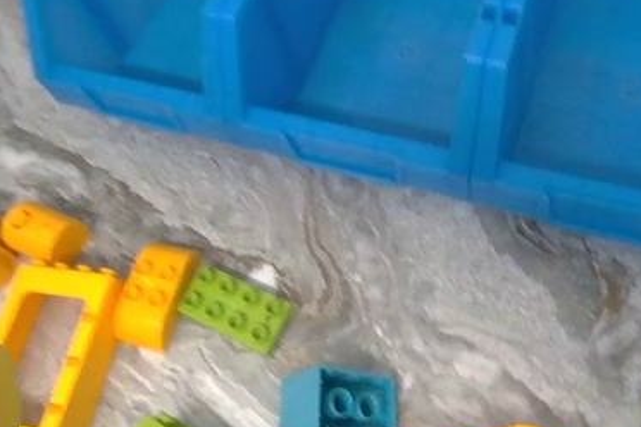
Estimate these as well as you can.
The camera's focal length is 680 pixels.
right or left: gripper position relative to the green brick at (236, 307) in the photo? Right
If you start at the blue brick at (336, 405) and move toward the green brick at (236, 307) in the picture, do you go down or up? Up
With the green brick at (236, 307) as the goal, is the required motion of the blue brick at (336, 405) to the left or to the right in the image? Left
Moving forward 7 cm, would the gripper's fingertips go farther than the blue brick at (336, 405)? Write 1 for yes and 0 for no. 0
